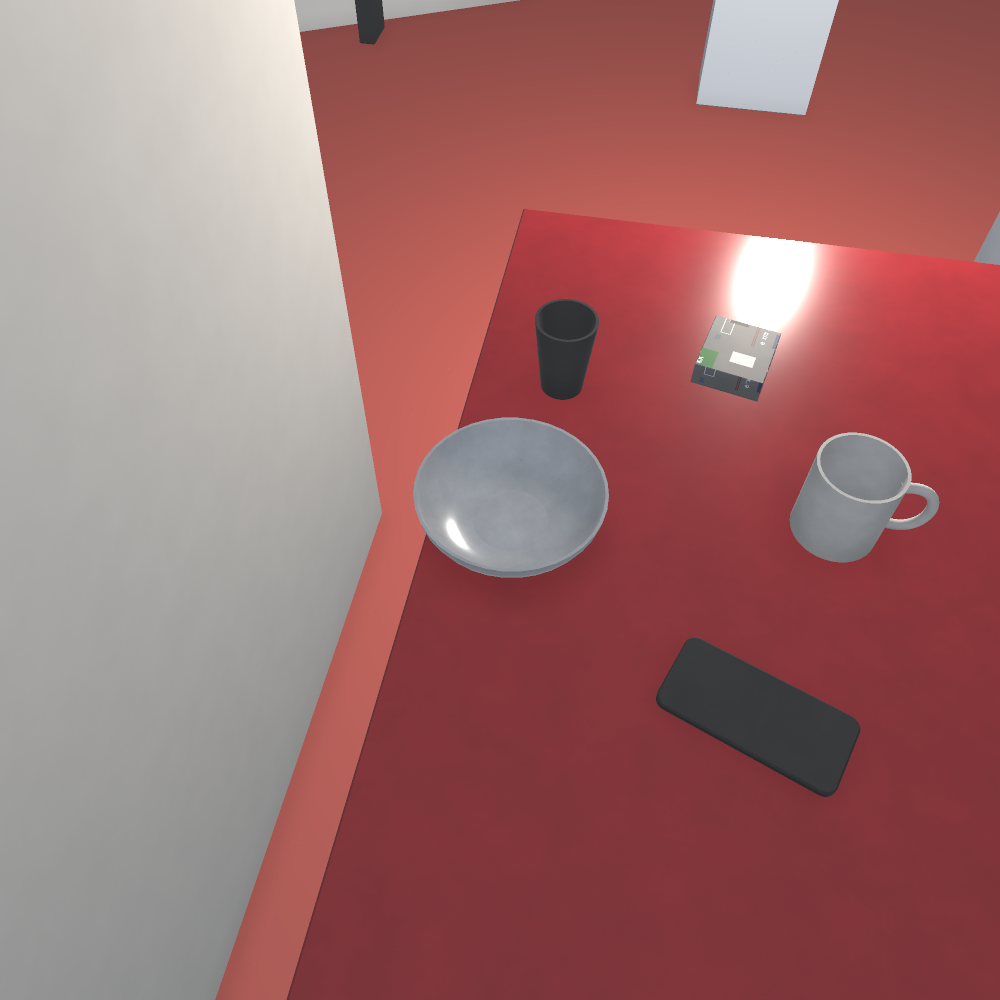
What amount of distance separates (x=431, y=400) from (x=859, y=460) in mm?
1300

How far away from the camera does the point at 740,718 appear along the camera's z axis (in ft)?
2.40

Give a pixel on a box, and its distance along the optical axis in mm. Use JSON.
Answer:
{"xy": [735, 358], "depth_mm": 963}

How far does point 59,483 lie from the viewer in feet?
2.39

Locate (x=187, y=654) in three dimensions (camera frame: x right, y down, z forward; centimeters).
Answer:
(-36.0, 17.8, 101.7)

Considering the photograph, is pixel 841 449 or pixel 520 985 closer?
pixel 520 985

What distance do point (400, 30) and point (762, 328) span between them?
2.66 metres

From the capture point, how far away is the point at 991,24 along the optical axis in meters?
3.16

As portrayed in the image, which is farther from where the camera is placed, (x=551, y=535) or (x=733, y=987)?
(x=551, y=535)

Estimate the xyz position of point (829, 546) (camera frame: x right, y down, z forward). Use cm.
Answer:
(30.6, 4.3, 82.1)

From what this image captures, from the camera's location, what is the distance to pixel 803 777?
2.298 feet

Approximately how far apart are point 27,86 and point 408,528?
4.066 feet

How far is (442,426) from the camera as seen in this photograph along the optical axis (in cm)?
197.2

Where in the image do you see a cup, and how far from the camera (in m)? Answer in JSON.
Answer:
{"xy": [562, 354], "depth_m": 0.899}

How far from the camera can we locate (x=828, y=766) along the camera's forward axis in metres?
0.71

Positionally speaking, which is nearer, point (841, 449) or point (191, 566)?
point (841, 449)

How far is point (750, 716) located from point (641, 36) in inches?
117.60

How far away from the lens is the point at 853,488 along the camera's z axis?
2.828 ft

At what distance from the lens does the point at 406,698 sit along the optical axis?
2.457 feet
